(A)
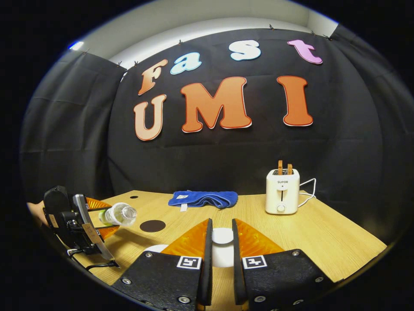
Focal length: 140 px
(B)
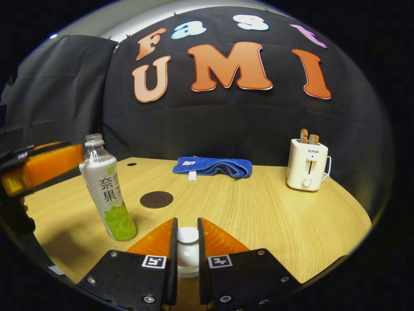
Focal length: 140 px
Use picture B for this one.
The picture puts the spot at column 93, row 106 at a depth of 0.715 m.
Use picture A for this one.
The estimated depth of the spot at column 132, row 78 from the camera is 0.928 m.
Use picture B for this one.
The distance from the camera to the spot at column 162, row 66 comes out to 0.575 m.
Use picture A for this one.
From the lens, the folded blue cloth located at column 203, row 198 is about 0.586 m away.
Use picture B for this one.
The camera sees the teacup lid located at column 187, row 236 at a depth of 0.108 m.
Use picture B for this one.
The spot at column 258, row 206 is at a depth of 0.306 m.
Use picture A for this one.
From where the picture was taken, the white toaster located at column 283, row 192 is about 0.373 m away.
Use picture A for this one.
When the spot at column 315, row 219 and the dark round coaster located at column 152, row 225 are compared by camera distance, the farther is the dark round coaster located at column 152, row 225.
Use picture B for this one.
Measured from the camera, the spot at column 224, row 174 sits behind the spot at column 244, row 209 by 0.239 m.
